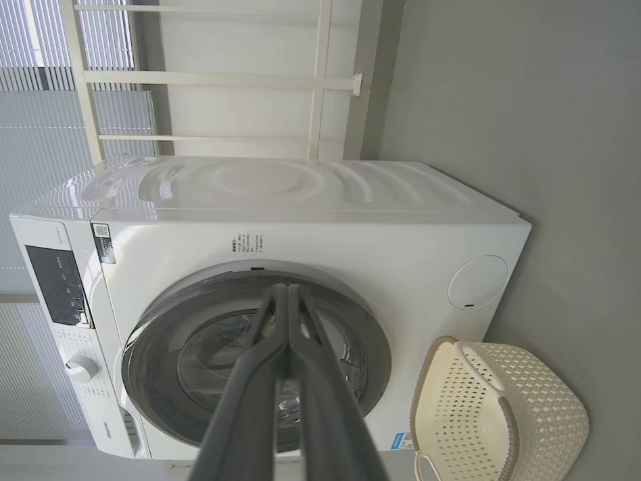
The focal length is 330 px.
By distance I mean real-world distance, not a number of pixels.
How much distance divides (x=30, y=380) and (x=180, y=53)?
163.1 cm

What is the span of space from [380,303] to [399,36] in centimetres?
88.2

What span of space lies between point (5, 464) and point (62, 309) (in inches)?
78.84

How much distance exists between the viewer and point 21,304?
1.22 m

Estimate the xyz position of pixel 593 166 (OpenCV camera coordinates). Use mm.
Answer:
(352, -96, 466)

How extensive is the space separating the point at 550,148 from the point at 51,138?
133.3cm

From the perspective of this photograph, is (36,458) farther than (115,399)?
Yes

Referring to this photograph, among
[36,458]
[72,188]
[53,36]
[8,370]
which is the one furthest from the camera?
[36,458]

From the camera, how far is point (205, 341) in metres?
0.54

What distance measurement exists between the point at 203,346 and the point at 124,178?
333 mm

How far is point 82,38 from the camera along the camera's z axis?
0.82 meters

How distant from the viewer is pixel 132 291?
0.47 metres

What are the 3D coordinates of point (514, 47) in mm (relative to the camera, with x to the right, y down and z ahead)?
(328, -329, 596)

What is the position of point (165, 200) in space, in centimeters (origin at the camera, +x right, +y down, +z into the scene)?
(-24.3, -6.3, 49.3)

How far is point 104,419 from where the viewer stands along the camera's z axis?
595mm

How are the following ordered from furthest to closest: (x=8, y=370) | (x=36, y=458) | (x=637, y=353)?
(x=36, y=458) → (x=8, y=370) → (x=637, y=353)

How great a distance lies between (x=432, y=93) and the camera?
88.0 centimetres

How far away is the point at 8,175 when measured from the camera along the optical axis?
100.2cm

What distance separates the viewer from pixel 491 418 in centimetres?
65.7

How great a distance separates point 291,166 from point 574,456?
0.63 meters

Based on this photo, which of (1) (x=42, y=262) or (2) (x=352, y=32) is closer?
(1) (x=42, y=262)

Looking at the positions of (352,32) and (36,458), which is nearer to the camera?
(352,32)

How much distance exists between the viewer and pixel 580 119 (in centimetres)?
48.1
